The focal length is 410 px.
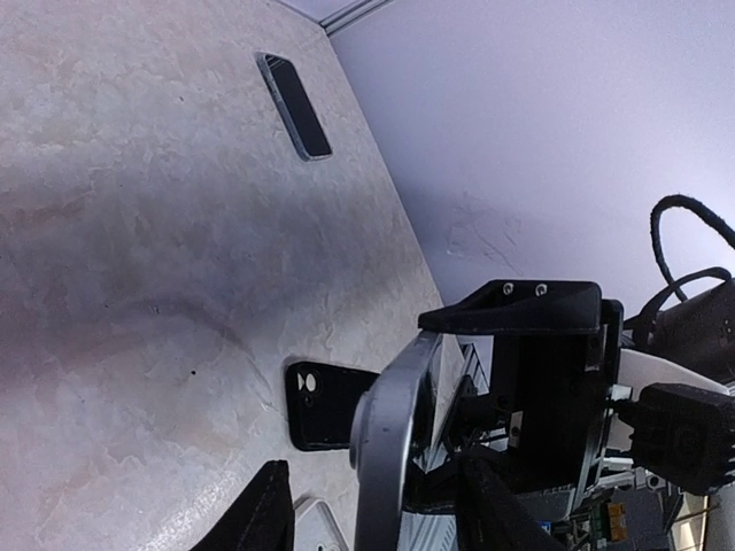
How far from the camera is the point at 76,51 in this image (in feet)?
0.69

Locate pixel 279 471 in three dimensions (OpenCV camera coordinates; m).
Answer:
(-0.021, 0.046, 0.086)

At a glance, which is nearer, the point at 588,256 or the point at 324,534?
the point at 324,534

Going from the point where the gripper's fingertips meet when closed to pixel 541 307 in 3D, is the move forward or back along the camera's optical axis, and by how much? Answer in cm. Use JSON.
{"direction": "forward", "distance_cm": 6.2}

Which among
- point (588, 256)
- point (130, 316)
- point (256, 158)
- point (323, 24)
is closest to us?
point (130, 316)

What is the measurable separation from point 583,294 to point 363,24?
79.0 centimetres

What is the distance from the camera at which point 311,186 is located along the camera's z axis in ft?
1.51

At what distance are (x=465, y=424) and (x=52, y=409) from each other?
22.25 inches

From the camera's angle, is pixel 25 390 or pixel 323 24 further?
pixel 323 24

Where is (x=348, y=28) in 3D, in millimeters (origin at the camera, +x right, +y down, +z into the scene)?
(-43, -523, 747)

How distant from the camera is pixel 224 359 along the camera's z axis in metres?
0.27

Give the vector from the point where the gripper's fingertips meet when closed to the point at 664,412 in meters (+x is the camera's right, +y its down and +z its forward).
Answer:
(0.112, 0.002, 0.026)

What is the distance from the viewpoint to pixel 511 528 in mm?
60

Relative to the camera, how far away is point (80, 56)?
21.5cm

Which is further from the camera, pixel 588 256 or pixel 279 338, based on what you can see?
pixel 588 256

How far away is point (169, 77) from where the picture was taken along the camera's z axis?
0.30 m

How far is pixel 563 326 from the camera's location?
0.16 metres

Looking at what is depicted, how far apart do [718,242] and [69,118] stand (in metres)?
0.94

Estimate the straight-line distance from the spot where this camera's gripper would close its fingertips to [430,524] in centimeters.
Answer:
42.6

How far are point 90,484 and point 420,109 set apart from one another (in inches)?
30.12

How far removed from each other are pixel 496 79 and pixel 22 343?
77.4cm

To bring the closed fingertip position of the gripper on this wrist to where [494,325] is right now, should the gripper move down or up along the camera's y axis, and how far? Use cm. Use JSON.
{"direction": "up", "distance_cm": 3.1}

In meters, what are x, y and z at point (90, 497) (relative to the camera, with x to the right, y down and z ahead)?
(-0.143, 0.113, 0.152)

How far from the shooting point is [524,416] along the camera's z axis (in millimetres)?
199

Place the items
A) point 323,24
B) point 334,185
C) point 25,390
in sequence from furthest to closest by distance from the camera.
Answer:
point 323,24 → point 334,185 → point 25,390

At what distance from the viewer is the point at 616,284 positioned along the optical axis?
678 mm

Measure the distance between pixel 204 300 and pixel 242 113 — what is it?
21.5cm
